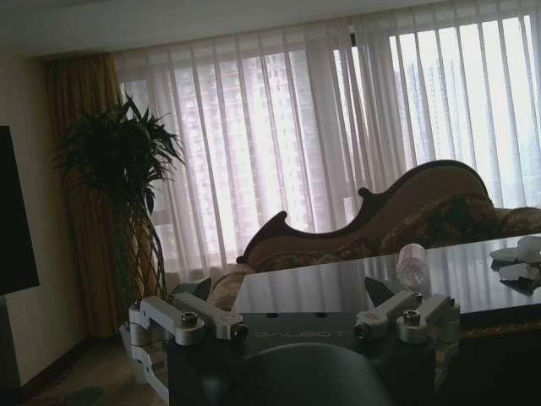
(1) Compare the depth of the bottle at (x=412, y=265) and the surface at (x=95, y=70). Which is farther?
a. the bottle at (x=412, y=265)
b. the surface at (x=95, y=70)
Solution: b
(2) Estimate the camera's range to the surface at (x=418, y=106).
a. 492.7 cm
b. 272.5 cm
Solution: b
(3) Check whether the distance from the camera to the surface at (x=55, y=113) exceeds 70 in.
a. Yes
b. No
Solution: a
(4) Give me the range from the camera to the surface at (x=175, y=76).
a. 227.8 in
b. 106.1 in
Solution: b
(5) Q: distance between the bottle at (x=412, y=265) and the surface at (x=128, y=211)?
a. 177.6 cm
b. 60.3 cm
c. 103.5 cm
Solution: a
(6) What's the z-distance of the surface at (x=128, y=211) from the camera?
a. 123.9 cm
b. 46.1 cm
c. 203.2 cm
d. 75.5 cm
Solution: c
